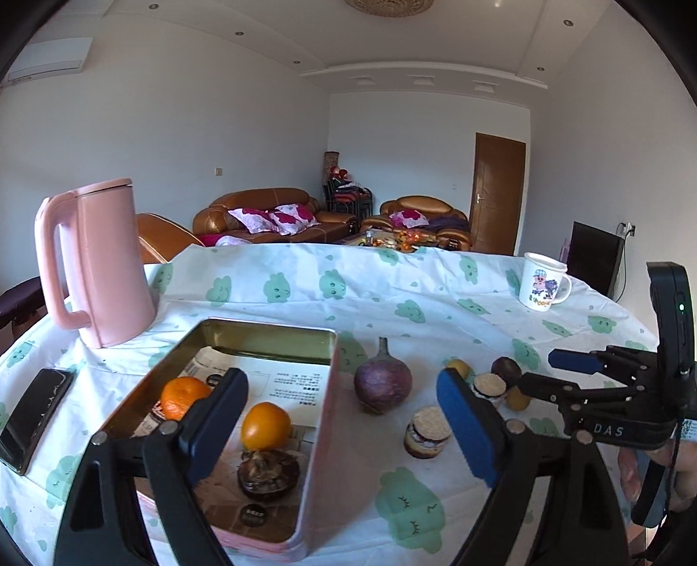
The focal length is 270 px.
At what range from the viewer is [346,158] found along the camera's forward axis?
4506 mm

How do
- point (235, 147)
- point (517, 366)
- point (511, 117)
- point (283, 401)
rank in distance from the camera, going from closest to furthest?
point (283, 401), point (517, 366), point (235, 147), point (511, 117)

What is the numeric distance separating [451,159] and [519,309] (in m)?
4.236

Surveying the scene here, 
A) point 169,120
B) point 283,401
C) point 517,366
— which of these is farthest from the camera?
point 169,120

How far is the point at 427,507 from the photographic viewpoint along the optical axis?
0.417 feet

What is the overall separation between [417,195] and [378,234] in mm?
1877

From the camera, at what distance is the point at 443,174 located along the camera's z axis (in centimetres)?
398.5

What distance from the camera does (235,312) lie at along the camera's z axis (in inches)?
13.93

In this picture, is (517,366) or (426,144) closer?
(517,366)

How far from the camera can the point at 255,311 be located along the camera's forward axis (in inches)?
14.68

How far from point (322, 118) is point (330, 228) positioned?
2.513 metres

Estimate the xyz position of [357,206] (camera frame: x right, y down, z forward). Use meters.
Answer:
(0.142, -1.209, 4.137)

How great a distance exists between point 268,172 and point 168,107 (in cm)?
169.6

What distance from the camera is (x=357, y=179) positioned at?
4.528 m

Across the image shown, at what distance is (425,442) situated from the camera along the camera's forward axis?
0.532 feet

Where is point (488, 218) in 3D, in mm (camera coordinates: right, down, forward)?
(2283, -1087, 3922)

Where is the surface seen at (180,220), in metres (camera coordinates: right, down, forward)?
(-1.636, -0.640, 2.235)

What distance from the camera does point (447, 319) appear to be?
0.383 m

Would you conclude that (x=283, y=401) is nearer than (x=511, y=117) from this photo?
Yes

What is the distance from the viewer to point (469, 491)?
13.5 centimetres

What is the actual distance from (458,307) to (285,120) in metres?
3.944

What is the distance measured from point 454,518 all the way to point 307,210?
347.4cm

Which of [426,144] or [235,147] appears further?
[426,144]
